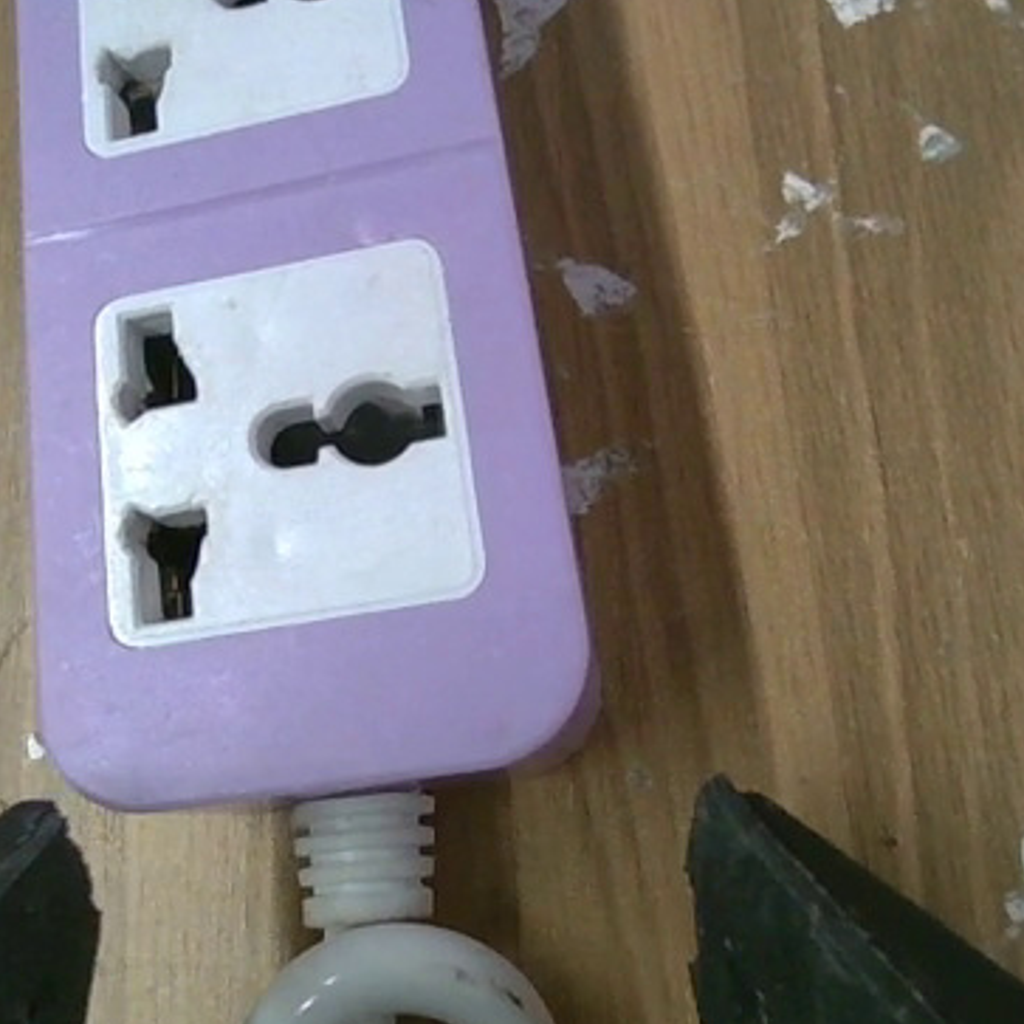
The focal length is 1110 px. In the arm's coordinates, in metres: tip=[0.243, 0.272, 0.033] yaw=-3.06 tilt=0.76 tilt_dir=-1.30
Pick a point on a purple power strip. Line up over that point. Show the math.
Purple power strip: pixel (472, 681)
Spot straight below the gripper: (398, 858)
Offset right in the image ≈ 0.008 m
Offset up in the image ≈ 0.014 m
Image right, in the arm's axes = (cos(yaw), sin(yaw)) = (cos(-3.06), sin(-3.06)) = (-0.997, -0.082)
Image up, in the arm's axes = (-sin(yaw), cos(yaw)) = (0.082, -0.997)
Move = offset right × image right + offset up × image up = 0.008 × (-0.997, -0.082) + 0.014 × (0.082, -0.997) = (-0.007, -0.015) m
Target = tip + move = (0.243, 0.272) + (-0.007, -0.015) = (0.236, 0.257) m
Length of the move = √((-0.007)² + (-0.015)²) = 0.017 m
Lined up already (within 0.02 m)? 0.017 < 0.02, so yes
